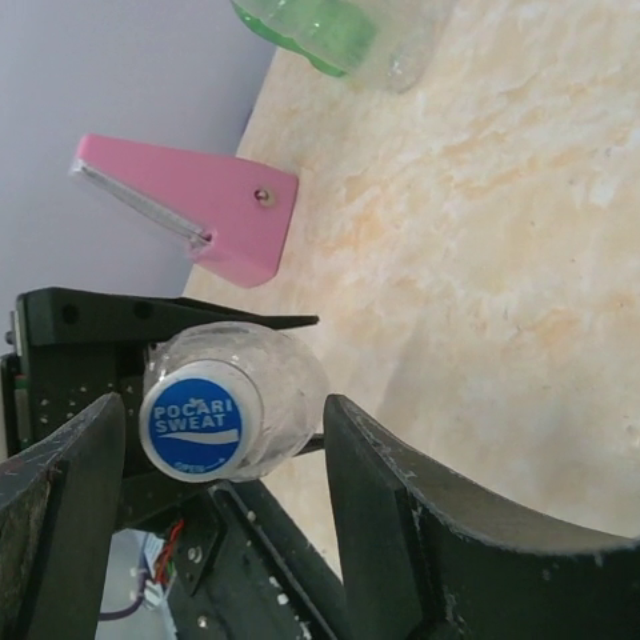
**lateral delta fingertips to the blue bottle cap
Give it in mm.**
5 millimetres left

